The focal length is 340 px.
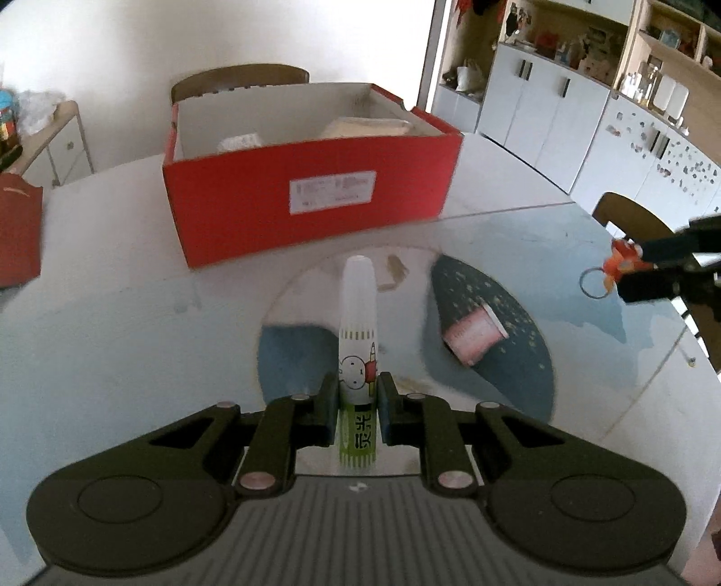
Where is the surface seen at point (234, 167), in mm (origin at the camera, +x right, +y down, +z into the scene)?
(-92, -101, 232)

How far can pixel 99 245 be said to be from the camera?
29.9 centimetres

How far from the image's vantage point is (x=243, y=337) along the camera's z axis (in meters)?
0.248

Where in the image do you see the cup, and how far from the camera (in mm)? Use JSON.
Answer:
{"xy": [473, 336], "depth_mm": 242}

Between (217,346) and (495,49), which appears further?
(495,49)

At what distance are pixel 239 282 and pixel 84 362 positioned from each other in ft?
0.522

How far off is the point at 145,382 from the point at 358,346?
17.5 cm

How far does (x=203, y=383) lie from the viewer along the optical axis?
0.713 ft

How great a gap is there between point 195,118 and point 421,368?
1.291 feet

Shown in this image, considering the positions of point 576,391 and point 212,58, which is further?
point 212,58

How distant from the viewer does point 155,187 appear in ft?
1.247

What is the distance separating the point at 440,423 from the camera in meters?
0.085

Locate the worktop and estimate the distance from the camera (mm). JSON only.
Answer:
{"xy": [113, 325], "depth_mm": 236}

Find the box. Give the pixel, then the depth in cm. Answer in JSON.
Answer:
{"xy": [311, 189], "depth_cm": 28.0}

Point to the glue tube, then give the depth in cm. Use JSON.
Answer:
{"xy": [358, 343], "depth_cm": 14.3}

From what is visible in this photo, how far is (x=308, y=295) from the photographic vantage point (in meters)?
0.283

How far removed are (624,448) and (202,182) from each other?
16.31 inches

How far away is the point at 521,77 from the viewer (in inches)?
69.65

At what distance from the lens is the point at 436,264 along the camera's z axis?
327 mm

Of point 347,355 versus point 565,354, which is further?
point 565,354

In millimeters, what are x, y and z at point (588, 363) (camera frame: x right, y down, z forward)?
(220, 61, 259)
